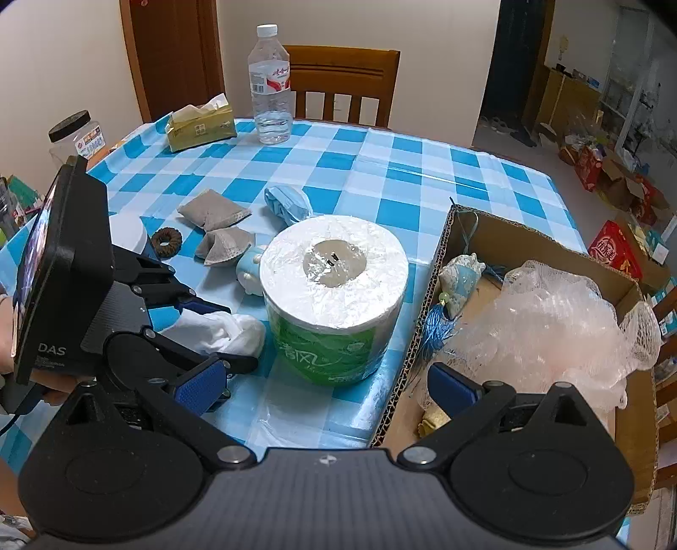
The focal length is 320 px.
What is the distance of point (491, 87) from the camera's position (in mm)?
2668

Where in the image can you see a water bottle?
(271, 85)

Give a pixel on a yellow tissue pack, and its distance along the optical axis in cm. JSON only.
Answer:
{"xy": [199, 125], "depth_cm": 48.7}

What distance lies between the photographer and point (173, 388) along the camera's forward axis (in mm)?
98

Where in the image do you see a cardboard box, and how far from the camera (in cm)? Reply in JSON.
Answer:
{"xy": [427, 305], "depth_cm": 21.1}

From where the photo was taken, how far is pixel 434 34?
129.7 cm

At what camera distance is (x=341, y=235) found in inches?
8.52

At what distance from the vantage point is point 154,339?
0.545 feet

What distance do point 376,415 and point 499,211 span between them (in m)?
0.344

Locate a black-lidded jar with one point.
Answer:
(72,136)

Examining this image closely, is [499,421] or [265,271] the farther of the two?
[265,271]

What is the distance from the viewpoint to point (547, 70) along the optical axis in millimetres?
2133

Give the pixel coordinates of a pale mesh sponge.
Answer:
(550, 330)

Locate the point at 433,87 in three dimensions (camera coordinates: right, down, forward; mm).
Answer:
(643, -1249, 1579)

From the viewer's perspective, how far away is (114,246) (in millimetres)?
192

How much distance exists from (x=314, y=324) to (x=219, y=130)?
0.501 meters

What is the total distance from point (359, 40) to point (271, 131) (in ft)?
5.170

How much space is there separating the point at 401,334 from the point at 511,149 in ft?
9.243

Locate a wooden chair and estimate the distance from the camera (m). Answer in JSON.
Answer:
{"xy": [343, 85], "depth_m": 0.751}

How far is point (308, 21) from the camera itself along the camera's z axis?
138.8 centimetres

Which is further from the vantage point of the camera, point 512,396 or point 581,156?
point 581,156

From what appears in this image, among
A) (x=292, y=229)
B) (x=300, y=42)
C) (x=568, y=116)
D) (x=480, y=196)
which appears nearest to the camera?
(x=292, y=229)

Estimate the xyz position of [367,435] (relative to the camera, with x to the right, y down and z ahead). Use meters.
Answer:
(0.030, 0.111, 0.222)
